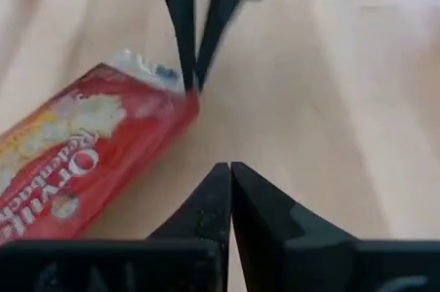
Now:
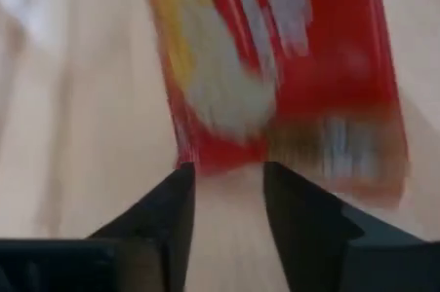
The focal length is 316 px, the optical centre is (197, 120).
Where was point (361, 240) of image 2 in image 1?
on the gripper
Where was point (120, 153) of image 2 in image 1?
hidden
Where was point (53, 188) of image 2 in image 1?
hidden
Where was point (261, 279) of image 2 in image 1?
hidden
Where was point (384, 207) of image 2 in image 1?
hidden
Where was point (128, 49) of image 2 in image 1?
[146, 30]
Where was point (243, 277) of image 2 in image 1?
hidden
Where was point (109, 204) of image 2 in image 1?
hidden
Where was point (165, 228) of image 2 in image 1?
on the gripper
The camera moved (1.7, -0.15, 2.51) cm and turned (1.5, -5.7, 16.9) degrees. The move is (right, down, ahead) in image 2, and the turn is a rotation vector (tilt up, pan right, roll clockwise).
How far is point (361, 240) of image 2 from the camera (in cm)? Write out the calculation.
Match in image 1: it moves with the camera, so can't triangulate
Estimated depth ≈ 5.6 cm
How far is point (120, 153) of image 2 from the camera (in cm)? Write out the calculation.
Match in image 1: hidden, so can't triangulate
Estimated depth ≈ 18.3 cm
